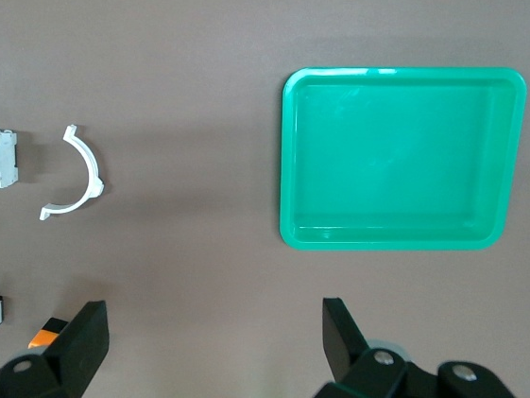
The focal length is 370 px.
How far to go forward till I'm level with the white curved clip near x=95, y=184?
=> 376 millimeters.
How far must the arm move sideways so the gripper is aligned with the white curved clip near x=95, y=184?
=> Left: 196 millimeters.
